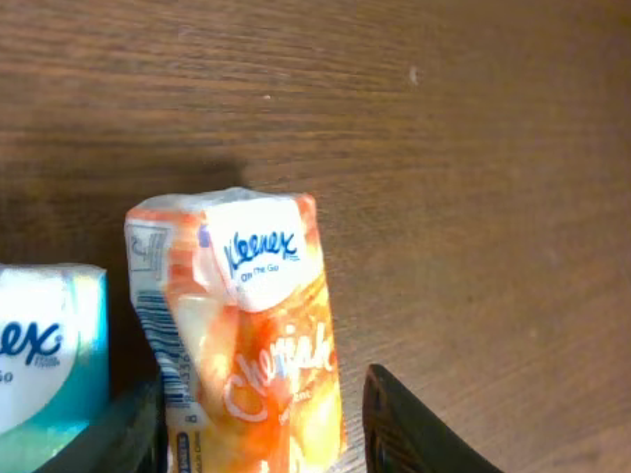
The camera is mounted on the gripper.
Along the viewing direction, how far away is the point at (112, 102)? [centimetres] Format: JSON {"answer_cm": 12.2}
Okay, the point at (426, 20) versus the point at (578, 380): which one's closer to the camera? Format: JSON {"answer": "point at (426, 20)"}
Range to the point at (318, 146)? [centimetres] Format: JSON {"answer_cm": 16.7}
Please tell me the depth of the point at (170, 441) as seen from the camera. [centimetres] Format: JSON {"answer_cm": 9.1}
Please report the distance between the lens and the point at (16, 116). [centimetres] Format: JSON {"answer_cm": 10.7}
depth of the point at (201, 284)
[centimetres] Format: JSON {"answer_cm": 9.6}
